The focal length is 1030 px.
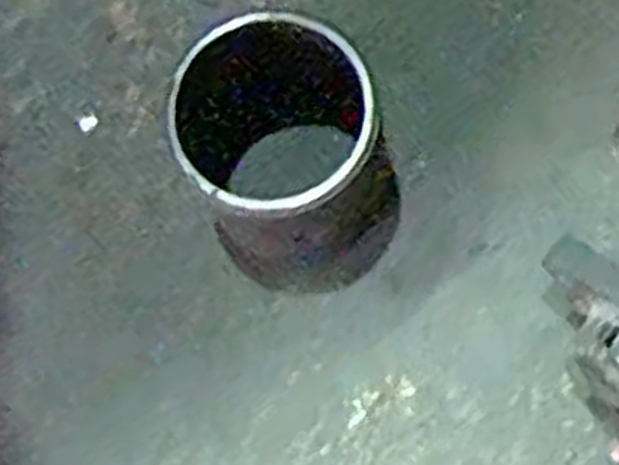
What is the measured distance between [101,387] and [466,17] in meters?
0.33

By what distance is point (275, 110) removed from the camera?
0.64 metres

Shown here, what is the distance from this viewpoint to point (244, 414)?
62.5 centimetres

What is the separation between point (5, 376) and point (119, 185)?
0.14 metres

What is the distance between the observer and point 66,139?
675mm

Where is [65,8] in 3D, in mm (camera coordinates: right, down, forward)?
(-159, -147, 698)

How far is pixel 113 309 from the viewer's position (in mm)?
653

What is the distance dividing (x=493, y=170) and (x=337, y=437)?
7.49 inches

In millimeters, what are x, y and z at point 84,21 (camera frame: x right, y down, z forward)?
(-146, -138, 694)

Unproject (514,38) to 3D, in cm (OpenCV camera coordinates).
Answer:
(13.2, -12.5, 65.6)

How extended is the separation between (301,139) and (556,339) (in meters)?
0.20

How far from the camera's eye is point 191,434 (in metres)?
0.62

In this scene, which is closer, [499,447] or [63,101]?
[499,447]

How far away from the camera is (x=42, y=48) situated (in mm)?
690

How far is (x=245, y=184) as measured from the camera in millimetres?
652

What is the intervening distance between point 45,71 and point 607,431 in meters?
0.42

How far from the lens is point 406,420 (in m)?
0.61

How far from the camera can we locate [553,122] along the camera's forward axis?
641 mm

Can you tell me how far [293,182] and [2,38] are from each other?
21.4cm
